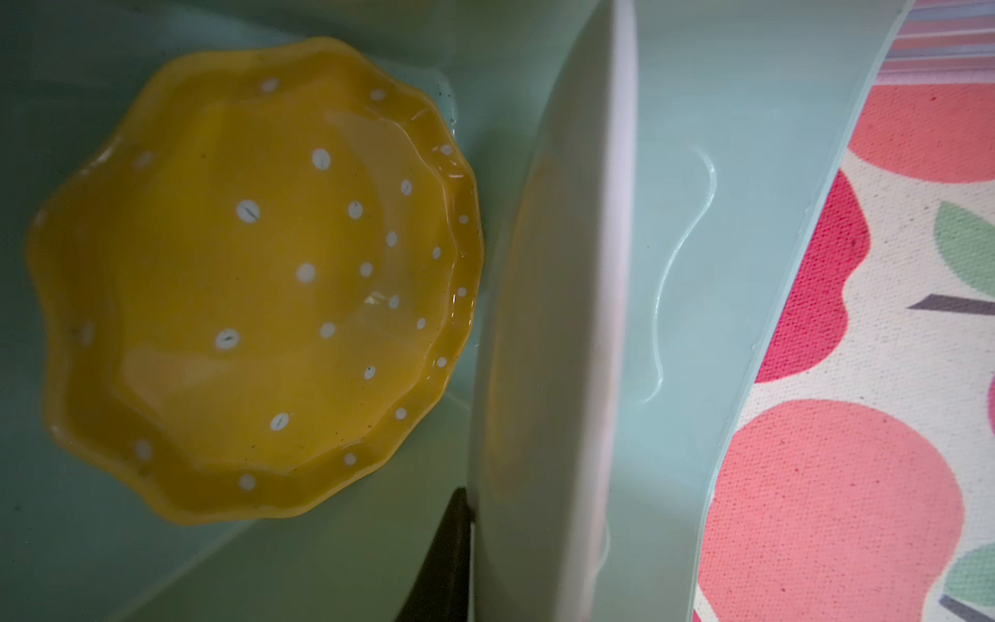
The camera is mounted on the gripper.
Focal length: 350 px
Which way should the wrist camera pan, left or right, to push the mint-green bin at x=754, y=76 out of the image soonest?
left
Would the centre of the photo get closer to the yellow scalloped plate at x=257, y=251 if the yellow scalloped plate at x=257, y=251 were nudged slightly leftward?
no
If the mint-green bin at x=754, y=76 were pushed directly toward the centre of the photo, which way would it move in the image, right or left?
left
